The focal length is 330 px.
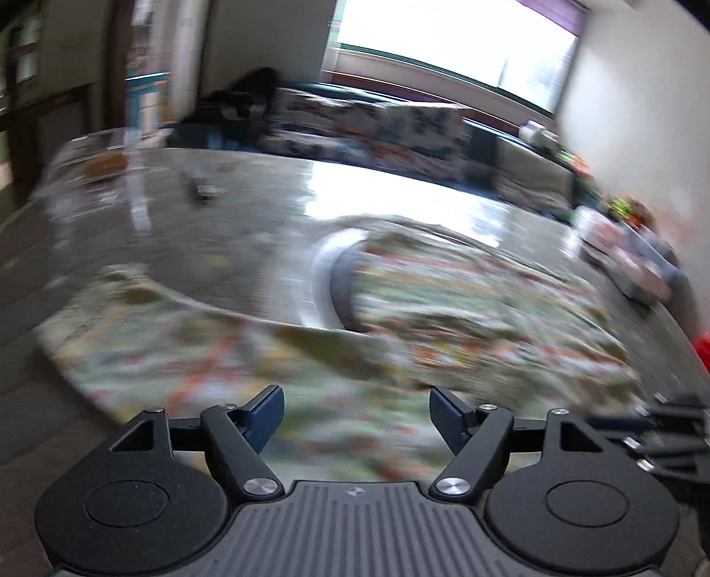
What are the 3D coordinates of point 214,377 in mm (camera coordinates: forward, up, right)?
(187, -40, -88)

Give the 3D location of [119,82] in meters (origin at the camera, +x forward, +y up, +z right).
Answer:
(1.463, 1.671, -1.734)

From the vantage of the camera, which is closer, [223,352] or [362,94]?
[223,352]

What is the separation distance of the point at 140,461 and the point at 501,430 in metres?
0.095

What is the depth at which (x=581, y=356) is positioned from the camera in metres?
0.282

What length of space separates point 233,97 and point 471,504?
5.366 ft

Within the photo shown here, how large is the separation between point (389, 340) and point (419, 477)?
0.350 feet

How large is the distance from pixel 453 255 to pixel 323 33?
194.2 cm

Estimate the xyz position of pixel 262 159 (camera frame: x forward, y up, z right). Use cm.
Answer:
(50.1, 25.8, -16.2)

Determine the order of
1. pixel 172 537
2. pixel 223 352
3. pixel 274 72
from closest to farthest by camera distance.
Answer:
pixel 172 537
pixel 223 352
pixel 274 72

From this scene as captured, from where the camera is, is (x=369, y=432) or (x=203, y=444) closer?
(x=203, y=444)

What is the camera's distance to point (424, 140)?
5.582 feet

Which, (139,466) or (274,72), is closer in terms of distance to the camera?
(139,466)

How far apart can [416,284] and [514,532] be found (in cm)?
28.6

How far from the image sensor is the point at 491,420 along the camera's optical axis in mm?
91

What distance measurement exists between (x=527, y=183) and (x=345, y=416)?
2.176m

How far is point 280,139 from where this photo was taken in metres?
1.490

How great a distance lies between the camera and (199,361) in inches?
7.59

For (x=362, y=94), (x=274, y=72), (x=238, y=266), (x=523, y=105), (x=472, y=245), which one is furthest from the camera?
(x=523, y=105)

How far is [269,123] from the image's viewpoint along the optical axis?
156.4 centimetres

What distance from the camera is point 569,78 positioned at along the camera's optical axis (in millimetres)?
2016

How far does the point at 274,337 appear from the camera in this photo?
0.221 meters

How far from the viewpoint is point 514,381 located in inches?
9.43
